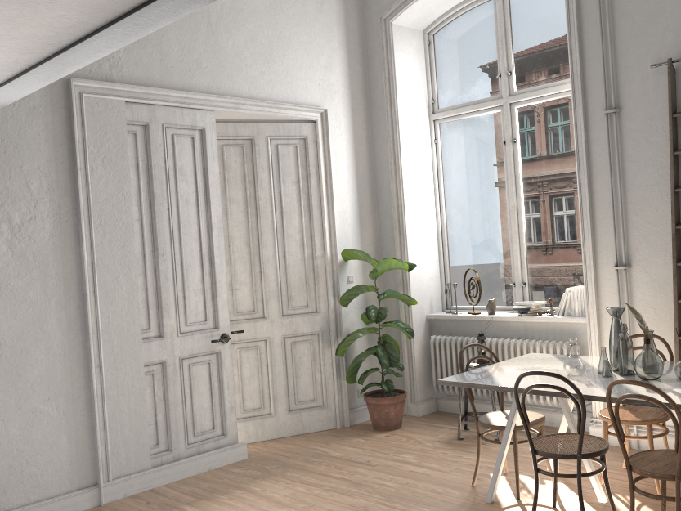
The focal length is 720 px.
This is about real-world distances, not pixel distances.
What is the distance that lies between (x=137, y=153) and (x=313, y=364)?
244cm

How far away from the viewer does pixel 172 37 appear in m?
5.61

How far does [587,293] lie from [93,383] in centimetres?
367

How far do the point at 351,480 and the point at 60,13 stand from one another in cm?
376

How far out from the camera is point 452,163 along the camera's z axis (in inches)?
277

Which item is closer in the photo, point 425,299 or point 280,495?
point 280,495

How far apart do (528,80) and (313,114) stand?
1943 millimetres

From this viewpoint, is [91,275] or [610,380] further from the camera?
[91,275]

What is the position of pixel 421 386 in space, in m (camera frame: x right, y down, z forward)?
(0.77, 1.25, 6.90)

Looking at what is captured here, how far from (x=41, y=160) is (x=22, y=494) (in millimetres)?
2162

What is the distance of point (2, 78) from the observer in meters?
3.14

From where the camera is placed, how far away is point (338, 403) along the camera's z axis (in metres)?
6.63

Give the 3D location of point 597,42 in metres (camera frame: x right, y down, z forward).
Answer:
(1.93, -1.60, 5.37)

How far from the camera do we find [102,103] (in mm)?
5199

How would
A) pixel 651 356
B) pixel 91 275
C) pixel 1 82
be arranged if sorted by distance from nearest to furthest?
pixel 1 82 → pixel 651 356 → pixel 91 275

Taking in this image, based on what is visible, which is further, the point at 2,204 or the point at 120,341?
the point at 120,341

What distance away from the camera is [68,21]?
2457 mm

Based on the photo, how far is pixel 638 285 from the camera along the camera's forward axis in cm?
525

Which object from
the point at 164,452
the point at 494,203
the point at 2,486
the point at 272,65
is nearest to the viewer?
the point at 2,486

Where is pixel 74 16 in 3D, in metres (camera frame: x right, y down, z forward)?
(-0.87, -0.78, 2.41)

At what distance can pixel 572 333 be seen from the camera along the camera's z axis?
234 inches

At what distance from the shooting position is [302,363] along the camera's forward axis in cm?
655

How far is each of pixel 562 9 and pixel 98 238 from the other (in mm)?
4202
